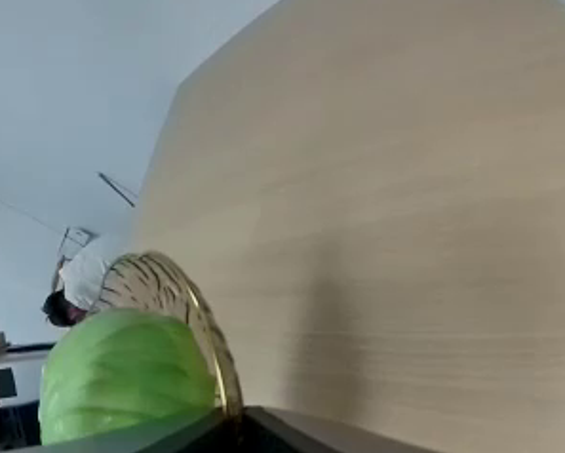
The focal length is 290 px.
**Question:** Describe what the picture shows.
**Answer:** A tilted view of a light wood-grain surface with a green cabbage-like object beside a striped, gold-rimmed dish, and a person in a white top in the background.

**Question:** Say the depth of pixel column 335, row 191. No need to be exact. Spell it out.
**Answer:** thirty-four centimetres

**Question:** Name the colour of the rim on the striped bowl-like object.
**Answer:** Gold.

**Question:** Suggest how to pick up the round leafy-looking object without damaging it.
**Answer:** Grip it gently around its sides.

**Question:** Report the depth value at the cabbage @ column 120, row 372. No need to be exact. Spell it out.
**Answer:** nine centimetres

